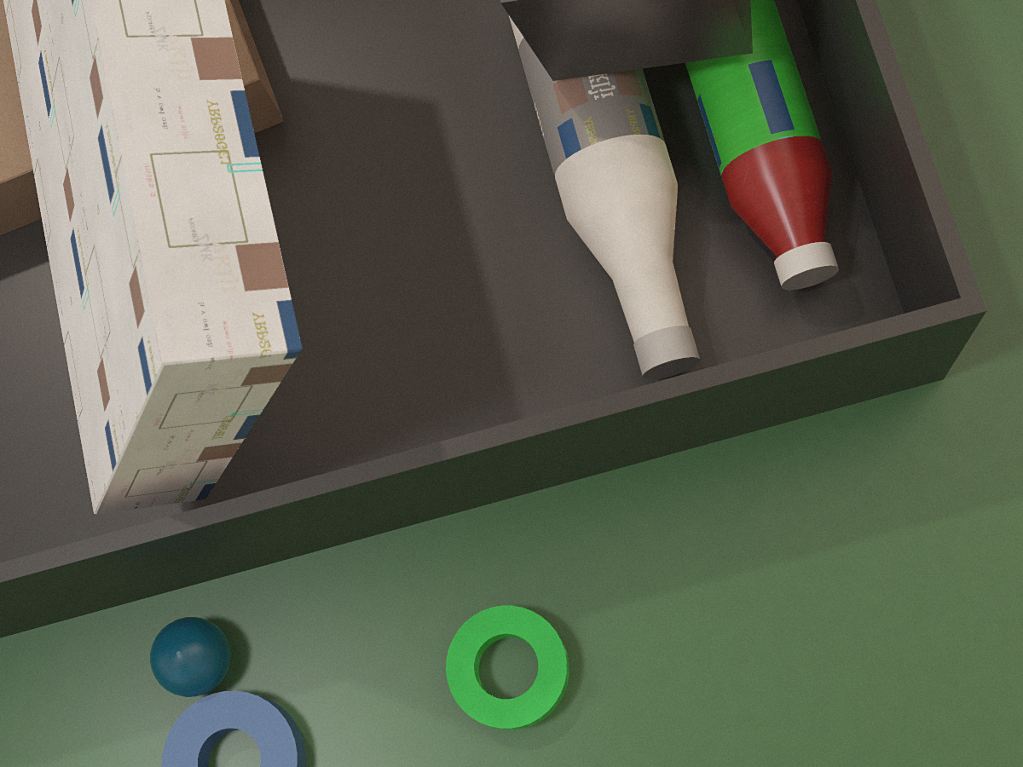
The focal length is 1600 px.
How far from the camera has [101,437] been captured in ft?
2.354

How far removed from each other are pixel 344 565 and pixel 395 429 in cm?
7.5

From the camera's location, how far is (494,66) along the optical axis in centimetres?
88.8

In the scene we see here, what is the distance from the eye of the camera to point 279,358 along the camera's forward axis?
61.5 cm

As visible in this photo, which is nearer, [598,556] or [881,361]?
[881,361]

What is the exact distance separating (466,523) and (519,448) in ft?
0.363

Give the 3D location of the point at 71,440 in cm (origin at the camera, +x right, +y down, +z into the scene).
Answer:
(-23.6, 3.0, 85.8)

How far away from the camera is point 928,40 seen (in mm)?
869

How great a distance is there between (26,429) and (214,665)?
177mm

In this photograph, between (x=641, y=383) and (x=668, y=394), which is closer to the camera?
(x=668, y=394)

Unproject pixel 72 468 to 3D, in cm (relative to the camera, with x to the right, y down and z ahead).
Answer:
(-23.4, 4.5, 85.4)

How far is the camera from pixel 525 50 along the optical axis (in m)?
0.841

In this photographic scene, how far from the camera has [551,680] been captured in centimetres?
78.4

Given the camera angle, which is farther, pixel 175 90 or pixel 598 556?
pixel 598 556

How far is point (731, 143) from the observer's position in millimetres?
814

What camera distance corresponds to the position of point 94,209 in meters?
0.676

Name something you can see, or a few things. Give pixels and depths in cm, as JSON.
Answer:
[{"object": "ball", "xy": [190, 656], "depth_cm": 78.5}]

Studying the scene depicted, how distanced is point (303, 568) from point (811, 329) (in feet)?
0.957
